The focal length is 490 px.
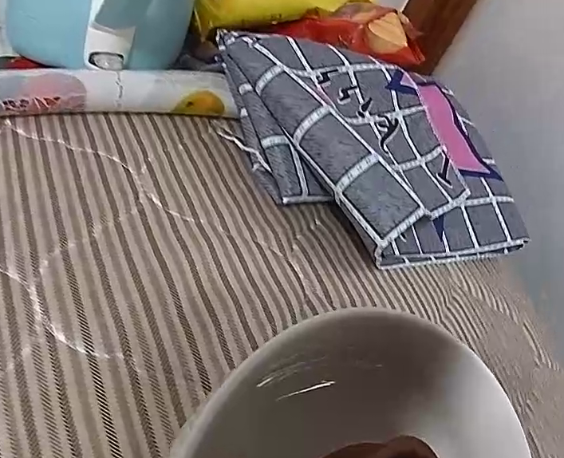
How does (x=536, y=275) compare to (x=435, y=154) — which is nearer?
(x=435, y=154)

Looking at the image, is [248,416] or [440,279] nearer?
[248,416]

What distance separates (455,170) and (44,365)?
364 millimetres

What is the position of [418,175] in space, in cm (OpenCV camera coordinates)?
(11.1, -4.7, 38.9)

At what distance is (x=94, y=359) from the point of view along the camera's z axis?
19.4 centimetres

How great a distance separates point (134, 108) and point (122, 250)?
0.414ft

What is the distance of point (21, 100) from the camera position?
0.272m

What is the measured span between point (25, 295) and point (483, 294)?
0.345 meters

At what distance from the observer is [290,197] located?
0.322 metres

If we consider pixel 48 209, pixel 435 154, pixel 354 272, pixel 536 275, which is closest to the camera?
pixel 48 209

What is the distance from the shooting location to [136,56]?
0.338 meters

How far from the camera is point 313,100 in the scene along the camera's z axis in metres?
0.314

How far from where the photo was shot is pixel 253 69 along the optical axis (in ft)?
1.068

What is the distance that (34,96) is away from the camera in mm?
276

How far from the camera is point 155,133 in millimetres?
327

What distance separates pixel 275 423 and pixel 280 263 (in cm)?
17.2

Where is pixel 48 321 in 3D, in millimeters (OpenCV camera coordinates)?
(-103, 38, 197)

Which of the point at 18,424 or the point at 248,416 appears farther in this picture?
the point at 18,424

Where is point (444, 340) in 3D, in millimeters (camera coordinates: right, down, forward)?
(47, 28, 133)

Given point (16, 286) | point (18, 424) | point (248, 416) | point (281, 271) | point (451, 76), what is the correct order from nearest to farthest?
point (248, 416) < point (18, 424) < point (16, 286) < point (281, 271) < point (451, 76)

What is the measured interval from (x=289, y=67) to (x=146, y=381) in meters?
0.242

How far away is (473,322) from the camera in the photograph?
352 millimetres

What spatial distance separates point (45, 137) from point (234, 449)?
0.810 ft
